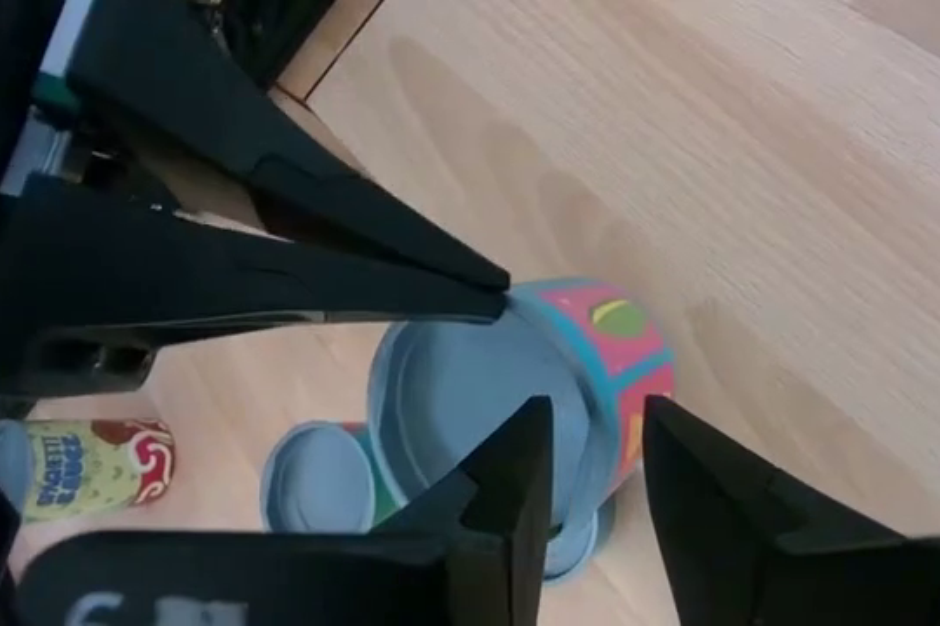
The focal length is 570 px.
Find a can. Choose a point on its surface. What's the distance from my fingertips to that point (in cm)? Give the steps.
Where the fingertips would meet: at (595, 416), depth ≈ 11.0 cm
Can: at (72, 468), depth ≈ 33.9 cm
Forward = object depth − fingertip depth = 33.9 − 11.0 = 22.9 cm
Right of the fingertips ≈ -29.7 cm
Down from the fingertips ≈ 7.3 cm
Total distance = √(forward² + right² + down²) = √(22.9² + (-29.7)² + 7.3²) = 38.2 cm
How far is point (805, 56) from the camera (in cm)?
23.4
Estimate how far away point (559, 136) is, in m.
0.27
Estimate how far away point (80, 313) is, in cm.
8.0
